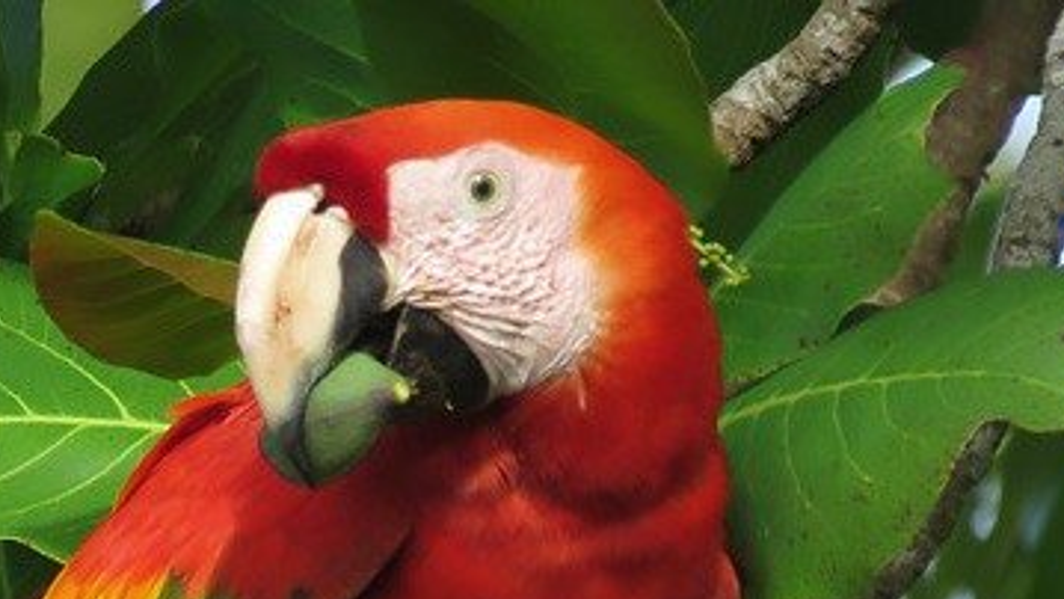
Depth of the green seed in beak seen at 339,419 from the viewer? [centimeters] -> Looks like 139.9 cm.
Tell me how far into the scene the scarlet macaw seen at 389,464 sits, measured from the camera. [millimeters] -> Approximately 1499 mm.
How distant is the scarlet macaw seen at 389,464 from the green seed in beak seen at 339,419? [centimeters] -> 10.2 cm
